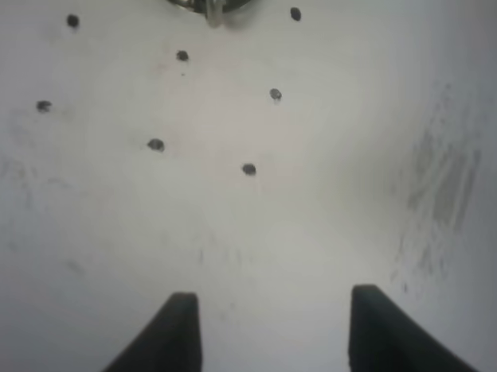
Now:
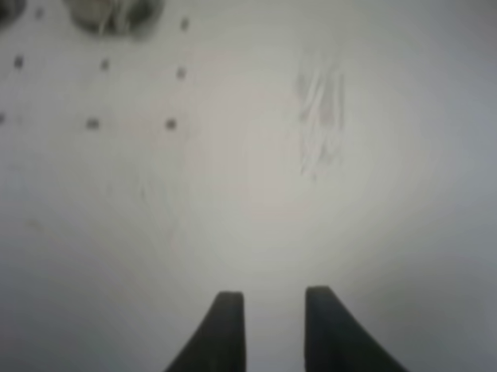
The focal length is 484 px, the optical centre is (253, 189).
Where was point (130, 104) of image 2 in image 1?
[205, 130]
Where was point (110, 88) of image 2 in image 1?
[184, 100]
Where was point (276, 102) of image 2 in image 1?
[385, 170]
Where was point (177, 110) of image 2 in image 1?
[260, 153]
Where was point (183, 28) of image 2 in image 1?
[292, 19]
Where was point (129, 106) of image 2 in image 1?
[203, 134]
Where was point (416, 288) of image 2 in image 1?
out of view
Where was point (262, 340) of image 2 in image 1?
out of view
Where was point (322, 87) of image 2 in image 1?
[449, 159]
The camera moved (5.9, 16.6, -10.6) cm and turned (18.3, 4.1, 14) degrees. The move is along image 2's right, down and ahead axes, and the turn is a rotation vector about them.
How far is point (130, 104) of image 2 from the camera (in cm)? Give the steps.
In image 1: (205, 130)
Lens distortion: small
Without the rotation = (205, 130) rotated by (-18.3, -4.1, -14) degrees = (175, 303)
Parallax in y = 303 − 104 = 199 px
Pixels from centre = 303 − 189 = 114 px
Depth = (focal length × move down − pixels from centre × move ahead) / parallax = (484 × 16.6 − 114 × (-10.6)) / 199 = (8034.4 − (-1208.4)) / 199 = 9242.8 / 199 = 46.4 cm
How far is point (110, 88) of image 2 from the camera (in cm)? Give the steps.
In image 1: (184, 100)
Lens distortion: small
Without the rotation = (184, 100) rotated by (-18.3, -4.1, -14) degrees = (148, 278)
Parallax in y = 278 − 88 = 190 px
Pixels from centre = 278 − 189 = 89 px
Depth = (focal length × move down − pixels from centre × move ahead) / parallax = (484 × 16.6 − 89 × (-10.6)) / 190 = (8034.4 − (-943.4)) / 190 = 8977.8 / 190 = 47.3 cm
